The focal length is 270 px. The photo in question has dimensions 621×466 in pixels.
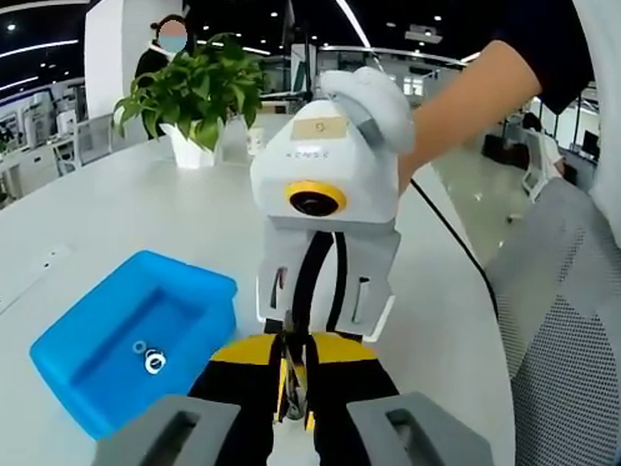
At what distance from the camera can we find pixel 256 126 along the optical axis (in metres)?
0.68

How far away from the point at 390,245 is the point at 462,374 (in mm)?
149

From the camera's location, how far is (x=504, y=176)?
3.46 meters

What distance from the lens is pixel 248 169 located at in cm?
61.1

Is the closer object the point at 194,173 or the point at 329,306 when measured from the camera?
the point at 329,306

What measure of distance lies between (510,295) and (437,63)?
20.433 feet

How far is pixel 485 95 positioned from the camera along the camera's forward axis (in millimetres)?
169

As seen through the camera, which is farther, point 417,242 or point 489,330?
point 417,242

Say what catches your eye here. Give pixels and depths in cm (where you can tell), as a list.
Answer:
- mesh chair (585, 341)
- potted plant (191, 90): 44.9 cm

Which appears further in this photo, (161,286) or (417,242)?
(417,242)

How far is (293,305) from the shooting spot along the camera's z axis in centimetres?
15.3

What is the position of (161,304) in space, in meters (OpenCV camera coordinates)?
(-0.152, 0.076, 0.236)

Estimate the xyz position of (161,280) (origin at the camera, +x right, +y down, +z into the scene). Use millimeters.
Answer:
(-150, 51, 236)

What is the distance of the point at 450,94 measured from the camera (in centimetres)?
18.2

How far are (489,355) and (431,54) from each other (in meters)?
6.36

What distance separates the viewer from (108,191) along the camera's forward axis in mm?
492

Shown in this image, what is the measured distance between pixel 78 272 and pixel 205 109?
0.42m

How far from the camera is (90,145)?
1.65 m
